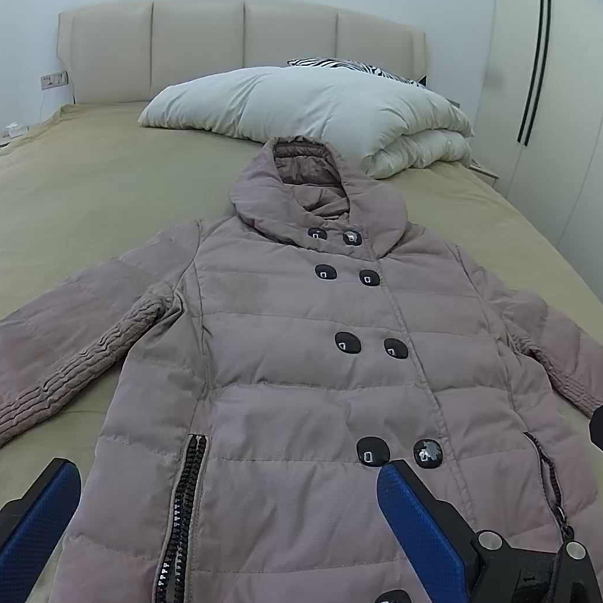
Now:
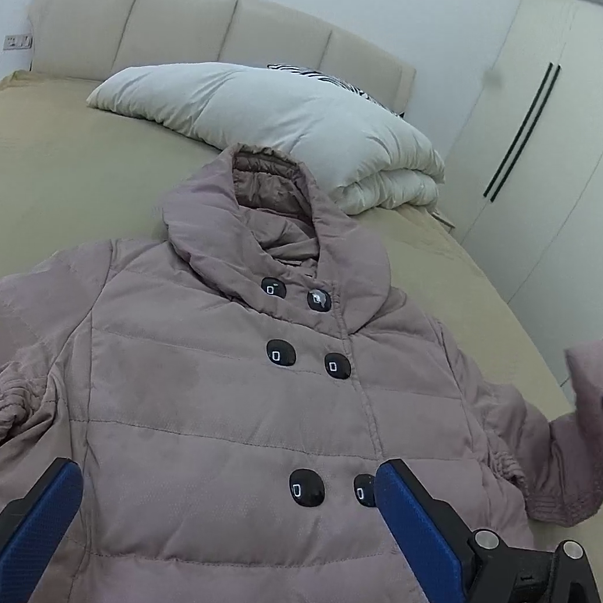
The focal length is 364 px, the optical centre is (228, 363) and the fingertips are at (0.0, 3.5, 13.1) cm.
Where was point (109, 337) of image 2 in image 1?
[208, 273]
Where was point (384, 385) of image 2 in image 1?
[407, 288]
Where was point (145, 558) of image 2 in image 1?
[244, 383]
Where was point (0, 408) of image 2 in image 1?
[148, 306]
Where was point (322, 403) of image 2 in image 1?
[356, 298]
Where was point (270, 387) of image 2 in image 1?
[319, 290]
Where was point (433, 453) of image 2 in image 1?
[450, 330]
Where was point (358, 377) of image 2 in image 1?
[386, 284]
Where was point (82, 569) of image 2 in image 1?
[204, 396]
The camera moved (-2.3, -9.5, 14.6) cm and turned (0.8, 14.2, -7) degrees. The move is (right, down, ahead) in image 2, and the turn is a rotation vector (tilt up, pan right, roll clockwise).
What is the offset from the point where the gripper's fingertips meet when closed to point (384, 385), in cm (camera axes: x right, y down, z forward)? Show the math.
In image 1: (407, 288)
Lens distortion: too large to triangulate
Depth by eye: about 34.7 cm
Right of the camera: about 15.9 cm
Down from the camera: about 2.2 cm
Offset = (right, down, depth) - fingertips = (15.9, 2.2, 34.7) - (0.0, 3.5, 13.1) = (15.9, -1.3, 21.6) cm
Between the fingers? no
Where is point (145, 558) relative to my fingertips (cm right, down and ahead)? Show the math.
In image 1: (244, 383)
Lens distortion: too large to triangulate
Depth by eye: about 18.3 cm
Right of the camera: about -4.7 cm
Down from the camera: about 11.2 cm
Offset = (right, down, depth) - fingertips = (-4.7, 11.2, 18.3) - (0.0, 3.5, 13.1) = (-4.7, 7.7, 5.2) cm
Between the fingers? no
